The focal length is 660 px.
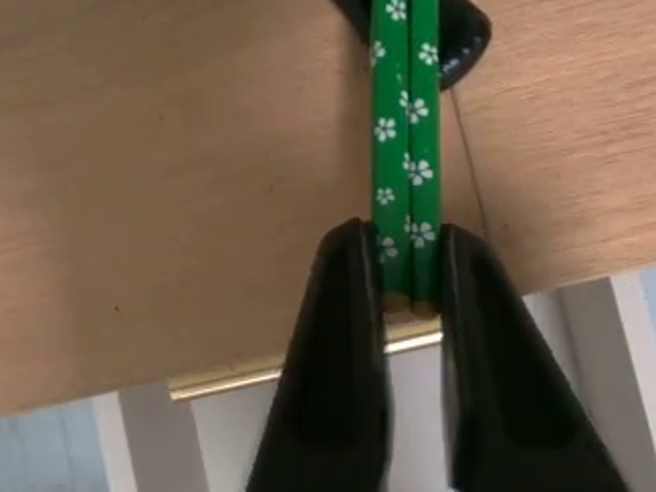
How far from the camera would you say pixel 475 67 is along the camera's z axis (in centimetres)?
15.4

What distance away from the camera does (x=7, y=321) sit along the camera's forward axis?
0.523 feet

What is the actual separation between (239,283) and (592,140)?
0.088m

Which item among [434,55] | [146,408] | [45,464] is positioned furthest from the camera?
[45,464]

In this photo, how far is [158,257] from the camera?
0.158 metres

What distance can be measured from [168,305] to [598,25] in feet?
0.391

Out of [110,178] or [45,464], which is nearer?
[110,178]

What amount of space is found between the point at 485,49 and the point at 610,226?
0.050 metres

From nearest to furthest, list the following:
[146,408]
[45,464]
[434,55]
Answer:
[434,55] < [146,408] < [45,464]

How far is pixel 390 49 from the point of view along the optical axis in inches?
5.52

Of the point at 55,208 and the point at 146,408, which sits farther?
the point at 146,408

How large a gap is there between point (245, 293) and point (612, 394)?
40.3 cm

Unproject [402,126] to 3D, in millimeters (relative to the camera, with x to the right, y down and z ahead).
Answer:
(16, -25, 139)

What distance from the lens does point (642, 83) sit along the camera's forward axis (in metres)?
0.148

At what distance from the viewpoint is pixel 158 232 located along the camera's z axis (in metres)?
0.158

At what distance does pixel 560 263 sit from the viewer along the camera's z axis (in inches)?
5.89

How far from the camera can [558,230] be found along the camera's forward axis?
0.490 ft

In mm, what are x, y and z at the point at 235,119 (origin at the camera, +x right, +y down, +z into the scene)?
(-22, -30, 159)

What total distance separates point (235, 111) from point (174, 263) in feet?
0.127

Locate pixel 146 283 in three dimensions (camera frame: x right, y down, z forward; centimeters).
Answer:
(-4.3, 0.9, 15.7)

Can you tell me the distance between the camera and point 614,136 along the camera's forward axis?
149 millimetres

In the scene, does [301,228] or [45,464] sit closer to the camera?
[301,228]

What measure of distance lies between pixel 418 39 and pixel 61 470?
92.5 cm
